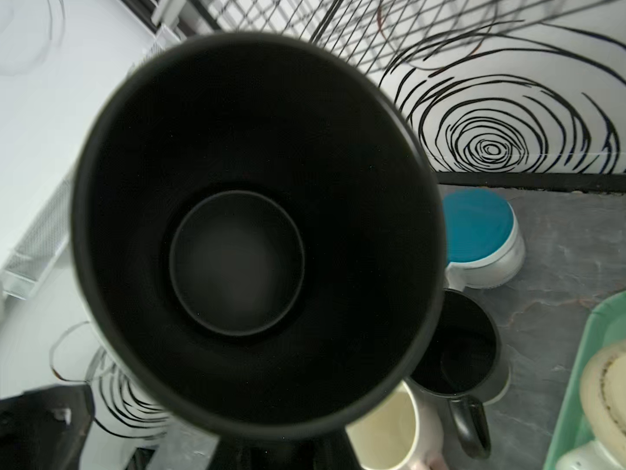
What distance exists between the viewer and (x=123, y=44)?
0.49 meters

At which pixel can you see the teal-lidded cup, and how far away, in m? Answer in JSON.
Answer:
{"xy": [481, 236], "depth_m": 0.317}

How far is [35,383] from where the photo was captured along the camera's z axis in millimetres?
484

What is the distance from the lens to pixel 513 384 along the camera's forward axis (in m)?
0.31

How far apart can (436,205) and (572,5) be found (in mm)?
322

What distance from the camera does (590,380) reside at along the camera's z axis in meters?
0.21

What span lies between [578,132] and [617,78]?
0.214 ft

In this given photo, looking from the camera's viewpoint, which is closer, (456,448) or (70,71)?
(456,448)

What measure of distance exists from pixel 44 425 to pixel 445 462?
32.1 centimetres

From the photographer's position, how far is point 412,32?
0.36m

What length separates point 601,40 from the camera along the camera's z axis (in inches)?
11.12

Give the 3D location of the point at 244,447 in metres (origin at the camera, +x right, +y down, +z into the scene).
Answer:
(-0.016, 0.044, 0.063)

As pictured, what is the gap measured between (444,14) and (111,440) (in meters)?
0.90

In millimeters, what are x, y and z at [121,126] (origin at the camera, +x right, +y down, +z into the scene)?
(-40, -21, 56)

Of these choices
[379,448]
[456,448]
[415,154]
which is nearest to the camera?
[415,154]

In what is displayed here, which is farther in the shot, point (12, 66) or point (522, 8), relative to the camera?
point (12, 66)

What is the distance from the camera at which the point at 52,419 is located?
144 mm

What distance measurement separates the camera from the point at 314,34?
42.7cm
